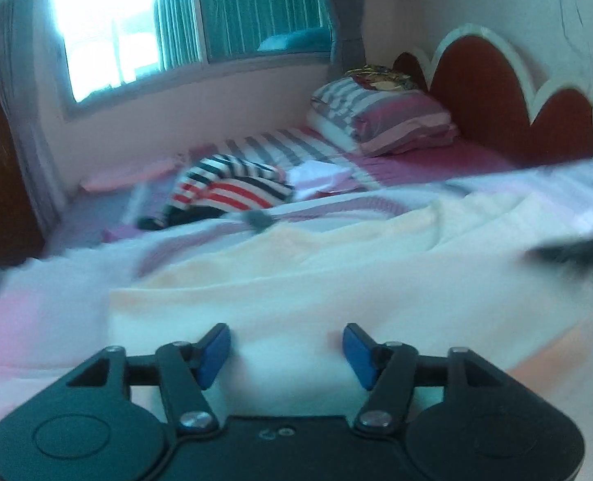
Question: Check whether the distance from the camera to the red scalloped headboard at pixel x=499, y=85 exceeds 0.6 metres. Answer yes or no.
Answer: Yes

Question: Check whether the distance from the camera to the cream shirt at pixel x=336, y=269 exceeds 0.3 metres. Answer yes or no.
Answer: No

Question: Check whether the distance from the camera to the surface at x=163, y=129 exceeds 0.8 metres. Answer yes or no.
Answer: Yes

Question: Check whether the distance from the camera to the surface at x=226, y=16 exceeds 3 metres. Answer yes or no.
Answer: No

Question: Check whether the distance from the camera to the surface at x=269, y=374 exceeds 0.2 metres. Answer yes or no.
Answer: No

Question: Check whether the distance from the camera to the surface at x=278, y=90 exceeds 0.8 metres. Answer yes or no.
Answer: Yes

